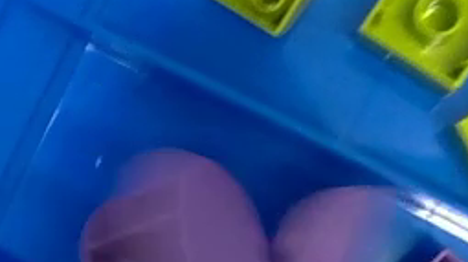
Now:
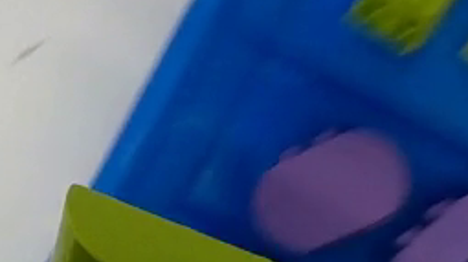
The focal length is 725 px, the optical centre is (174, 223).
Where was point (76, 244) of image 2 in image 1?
moved
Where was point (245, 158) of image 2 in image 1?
[62, 187]
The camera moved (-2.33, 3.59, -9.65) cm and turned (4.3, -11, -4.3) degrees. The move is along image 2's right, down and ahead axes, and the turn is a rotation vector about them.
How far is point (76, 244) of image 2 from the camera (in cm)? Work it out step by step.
Match in image 1: it moved, so can't triangulate
Depth ≈ 13.1 cm
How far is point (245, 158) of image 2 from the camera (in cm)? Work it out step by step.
Match in image 1: (62, 187)
Lens distortion: small
With the camera's turn undone = (62, 187) rotated by (-4.3, 11, 4.3) degrees = (203, 239)
Parallax in y = 239 - 158 = 81 px
Pixels from centre = 239 - 223 = 16 px
Depth = (focal length × move down - pixels from centre × move ahead) / parallax = (725 × 3.59 - 16 × (-9.65)) / 81 = (2602.75 - (-154.4)) / 81 = 2757.15 / 81 = 34.0 cm
